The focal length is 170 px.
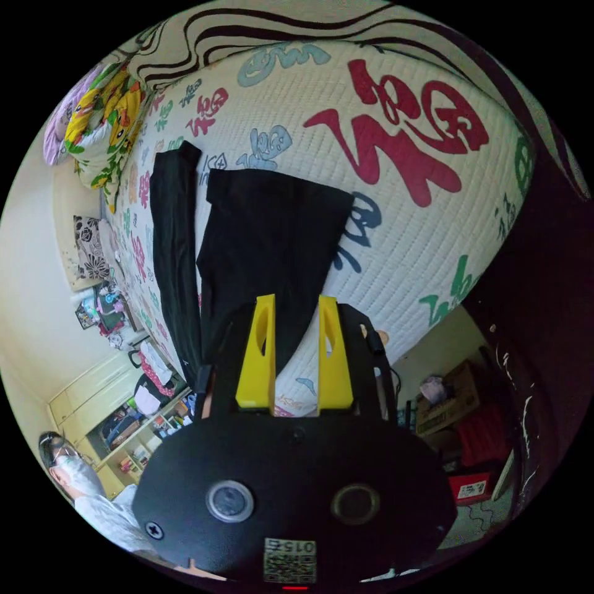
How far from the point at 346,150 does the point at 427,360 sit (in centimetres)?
81.3

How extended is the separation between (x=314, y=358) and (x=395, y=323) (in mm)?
135

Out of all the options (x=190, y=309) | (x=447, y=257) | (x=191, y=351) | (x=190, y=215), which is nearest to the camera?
(x=447, y=257)

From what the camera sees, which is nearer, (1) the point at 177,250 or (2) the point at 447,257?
(2) the point at 447,257

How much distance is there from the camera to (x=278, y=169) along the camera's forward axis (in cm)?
17.2

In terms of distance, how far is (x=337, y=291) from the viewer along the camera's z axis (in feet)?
0.661

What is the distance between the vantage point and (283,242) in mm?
200

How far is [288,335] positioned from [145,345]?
191.9 centimetres

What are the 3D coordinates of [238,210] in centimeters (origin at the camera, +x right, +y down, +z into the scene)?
(-7.6, -11.9, 20.7)

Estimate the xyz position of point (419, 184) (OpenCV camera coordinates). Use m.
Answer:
(0.113, -0.106, 0.113)

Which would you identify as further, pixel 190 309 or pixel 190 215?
pixel 190 309

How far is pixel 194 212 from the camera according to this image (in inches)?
10.33

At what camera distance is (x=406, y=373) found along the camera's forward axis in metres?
0.675

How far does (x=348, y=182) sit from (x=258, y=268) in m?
0.154

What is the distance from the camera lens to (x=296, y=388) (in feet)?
1.044

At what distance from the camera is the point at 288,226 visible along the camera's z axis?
0.619ft

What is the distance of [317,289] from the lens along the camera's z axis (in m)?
0.207

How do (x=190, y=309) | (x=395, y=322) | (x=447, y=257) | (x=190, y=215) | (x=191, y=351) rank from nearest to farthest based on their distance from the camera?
(x=447, y=257), (x=395, y=322), (x=190, y=215), (x=190, y=309), (x=191, y=351)

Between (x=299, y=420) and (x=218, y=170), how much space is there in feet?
0.945

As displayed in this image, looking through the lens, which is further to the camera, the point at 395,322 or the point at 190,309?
the point at 190,309

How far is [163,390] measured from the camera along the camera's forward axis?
1.333 m

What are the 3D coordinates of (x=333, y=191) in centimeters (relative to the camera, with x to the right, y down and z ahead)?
(3.9, -11.1, 15.5)

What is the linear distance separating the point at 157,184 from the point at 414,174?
480mm
